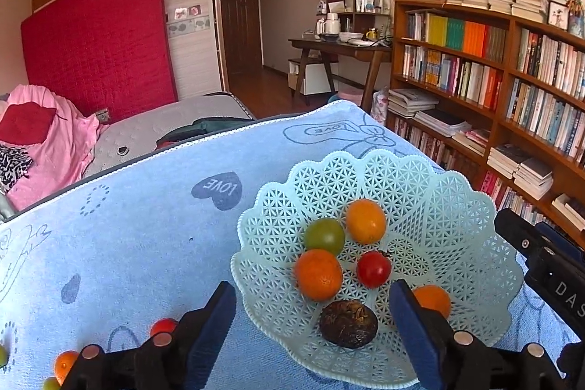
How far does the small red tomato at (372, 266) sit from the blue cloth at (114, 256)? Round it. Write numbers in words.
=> Twenty-six centimetres
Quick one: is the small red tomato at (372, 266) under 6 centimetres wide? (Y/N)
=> Y
